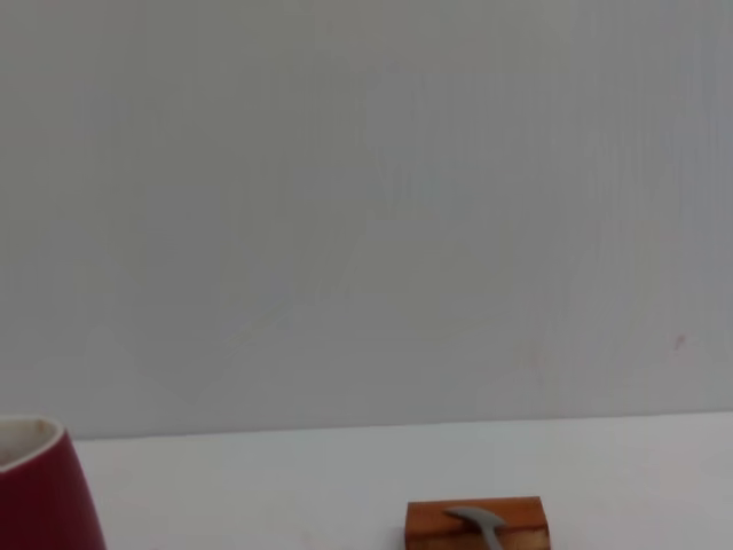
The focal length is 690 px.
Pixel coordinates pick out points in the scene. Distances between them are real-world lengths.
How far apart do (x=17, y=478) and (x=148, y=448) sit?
0.869ft

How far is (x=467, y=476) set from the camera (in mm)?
390

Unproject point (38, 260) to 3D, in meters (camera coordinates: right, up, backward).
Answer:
(-0.229, 0.011, -0.477)

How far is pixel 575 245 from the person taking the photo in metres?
0.44

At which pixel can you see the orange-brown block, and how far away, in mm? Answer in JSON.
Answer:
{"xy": [435, 526], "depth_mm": 299}

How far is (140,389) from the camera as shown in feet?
1.62

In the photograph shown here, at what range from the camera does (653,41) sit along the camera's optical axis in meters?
0.41

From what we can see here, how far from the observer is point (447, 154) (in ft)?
1.43

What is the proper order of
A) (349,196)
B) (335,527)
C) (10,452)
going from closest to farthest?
(10,452) < (335,527) < (349,196)

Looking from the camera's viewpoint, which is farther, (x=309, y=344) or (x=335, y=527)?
(x=309, y=344)

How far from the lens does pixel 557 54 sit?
418mm

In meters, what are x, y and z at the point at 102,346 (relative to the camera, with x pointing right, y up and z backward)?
(-0.190, -0.049, -0.488)

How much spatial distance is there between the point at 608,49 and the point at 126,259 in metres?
0.33

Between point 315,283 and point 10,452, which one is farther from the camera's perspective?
point 315,283

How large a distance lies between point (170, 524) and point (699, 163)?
36.8 centimetres

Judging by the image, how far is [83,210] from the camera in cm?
46.5

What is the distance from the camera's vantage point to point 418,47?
1.383 ft

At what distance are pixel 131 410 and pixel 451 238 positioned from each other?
0.26 meters
